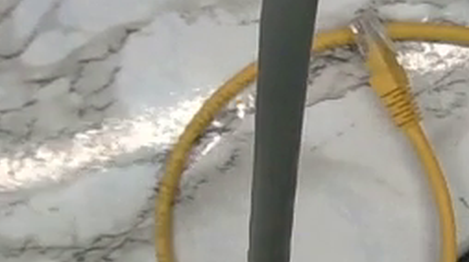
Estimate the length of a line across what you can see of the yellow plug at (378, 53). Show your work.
Physical size: about 4.6 cm
Endpoints: (364, 11), (404, 126)
Apparent size = sqrt((404 - 364)^2 + (126 - 11)^2) = 122 px
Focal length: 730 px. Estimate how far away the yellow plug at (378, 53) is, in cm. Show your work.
Depth = focal length * physical size / apparent size = 730 * 4.6 / 122 = 27.5 cm
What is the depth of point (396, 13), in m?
0.272
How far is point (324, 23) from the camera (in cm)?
27.5
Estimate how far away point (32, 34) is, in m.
0.289
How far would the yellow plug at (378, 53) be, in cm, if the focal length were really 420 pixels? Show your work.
Depth = focal length * physical size / apparent size = 420 * 4.6 / 122 = 15.8 cm
